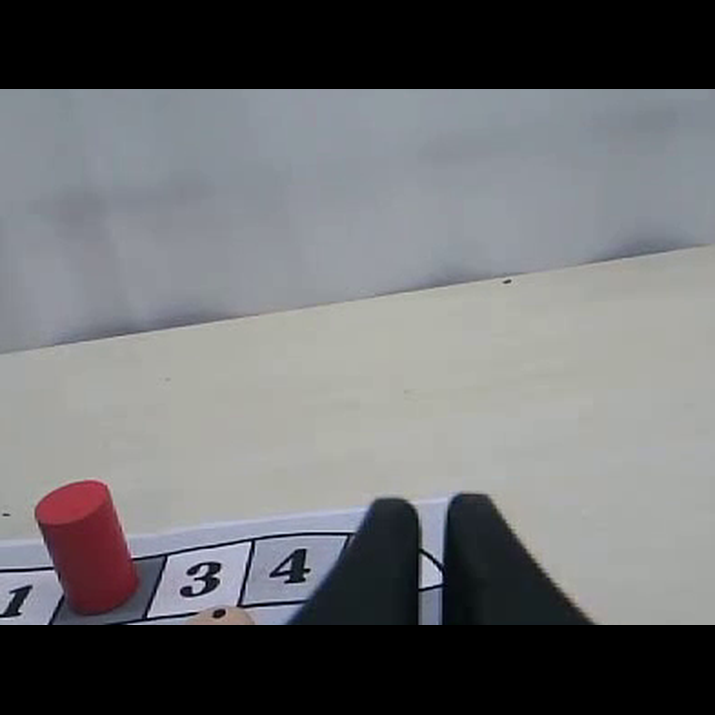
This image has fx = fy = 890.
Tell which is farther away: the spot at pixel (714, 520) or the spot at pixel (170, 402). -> spot at pixel (170, 402)
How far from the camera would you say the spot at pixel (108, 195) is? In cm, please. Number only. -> 69.1
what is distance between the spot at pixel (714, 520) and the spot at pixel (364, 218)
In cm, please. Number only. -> 38.1
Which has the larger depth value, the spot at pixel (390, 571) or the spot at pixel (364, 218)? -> spot at pixel (364, 218)
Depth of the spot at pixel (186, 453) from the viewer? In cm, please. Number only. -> 55.0
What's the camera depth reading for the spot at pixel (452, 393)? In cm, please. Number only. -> 57.2
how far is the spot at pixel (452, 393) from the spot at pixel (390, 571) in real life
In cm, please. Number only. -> 48.3
